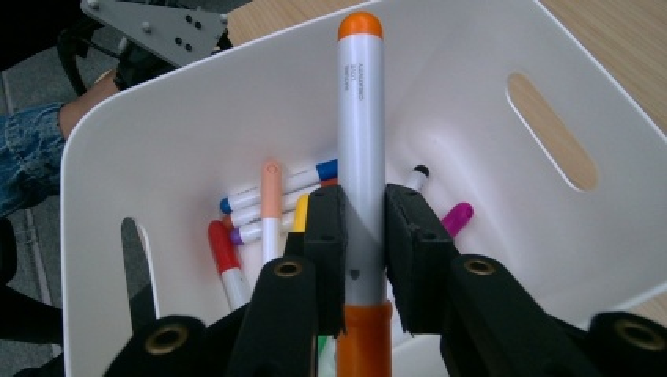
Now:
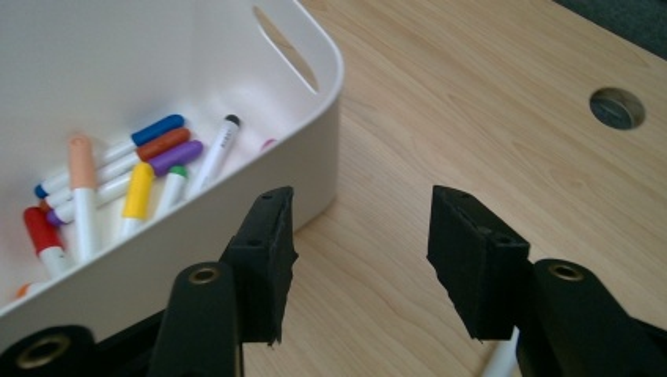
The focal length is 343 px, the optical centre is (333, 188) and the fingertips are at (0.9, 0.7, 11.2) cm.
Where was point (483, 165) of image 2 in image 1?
out of view
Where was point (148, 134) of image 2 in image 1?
[333, 168]
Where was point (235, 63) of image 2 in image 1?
[440, 111]
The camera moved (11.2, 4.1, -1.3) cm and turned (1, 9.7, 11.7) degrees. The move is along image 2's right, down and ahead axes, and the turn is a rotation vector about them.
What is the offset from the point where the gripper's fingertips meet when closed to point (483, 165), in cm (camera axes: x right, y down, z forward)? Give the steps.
Same point in image 1: out of view, so can't triangulate
Depth ≈ 30.4 cm
Right of the camera = (x - centre x) · depth / focal length = (483 - 333) · 30.4 / 343 = 13.3 cm
Down from the camera = (y - centre y) · depth / focal length = (165 - 188) · 30.4 / 343 = -2.0 cm
From the fingertips = (right, down, depth) - fingertips = (13.3, -2.0, 30.4) - (0.9, 0.7, 11.2) = (12.4, -2.7, 19.2) cm
Is that point where the fingertips would close? no
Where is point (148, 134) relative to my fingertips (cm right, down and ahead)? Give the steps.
Same point in image 1: (333, 168)
Lens distortion: small
Without the rotation = (333, 168) rotated by (-1, -9.7, -11.7) degrees = (271, 180)
Shift in x = 271 - 148 = 123 px
Pixels from centre = 271 - 333 = -62 px
Depth = (focal length · move right - pixels from centre · move ahead) / shift = (343 · 11.2 - (-62) · (-1.3)) / 123 = (3841.6 - 80.6) / 123 = 3761 / 123 = 30.6 cm
Right of the camera = (x - centre x) · depth / focal length = (148 - 333) · 30.6 / 343 = -16.5 cm
Down from the camera = (y - centre y) · depth / focal length = (134 - 188) · 30.6 / 343 = -4.8 cm
From the fingertips = (right, down, depth) - fingertips = (-16.5, -4.8, 30.6) - (0.9, 0.7, 11.2) = (-17.4, -5.5, 19.4) cm
Is that point where the fingertips would close? no
